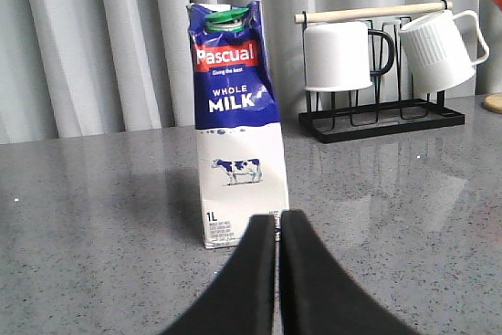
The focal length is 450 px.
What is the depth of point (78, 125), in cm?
73.9
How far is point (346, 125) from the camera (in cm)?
69.1
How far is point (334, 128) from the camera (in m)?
0.689
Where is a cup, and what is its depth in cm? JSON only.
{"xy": [439, 63], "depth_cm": 62.0}
